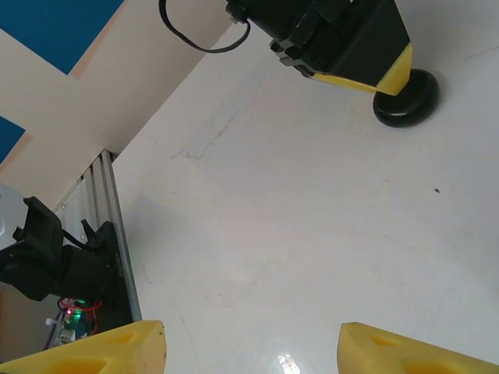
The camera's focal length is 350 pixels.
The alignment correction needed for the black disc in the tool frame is 117 mm to the right and 23 mm up.
